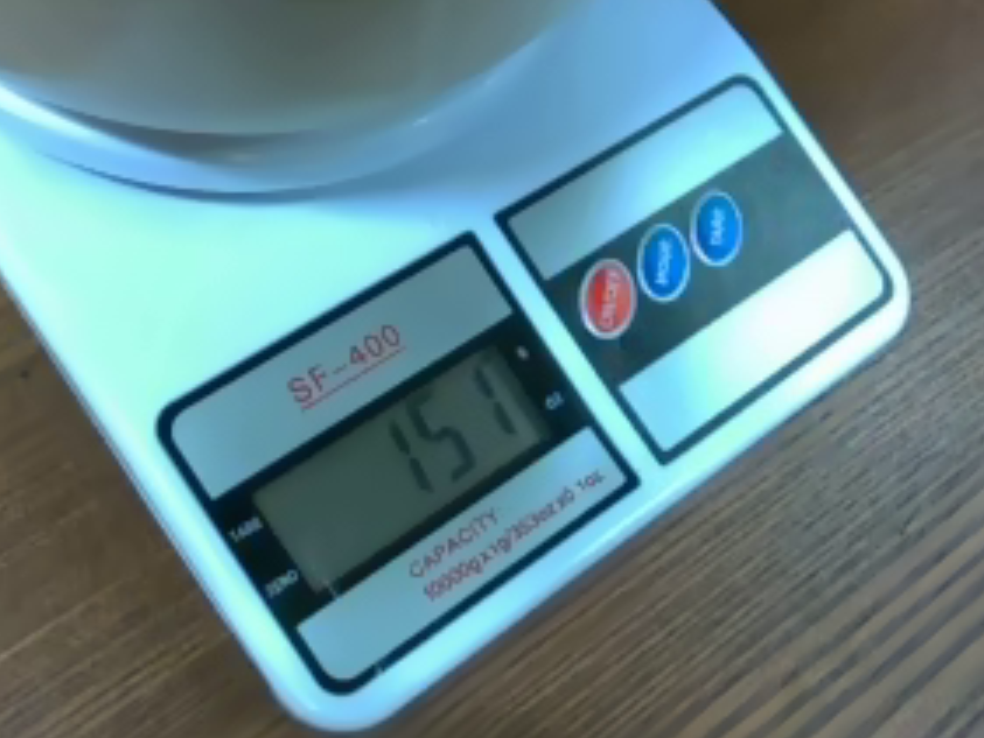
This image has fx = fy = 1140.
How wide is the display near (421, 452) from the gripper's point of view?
Looks like 2.2 cm.

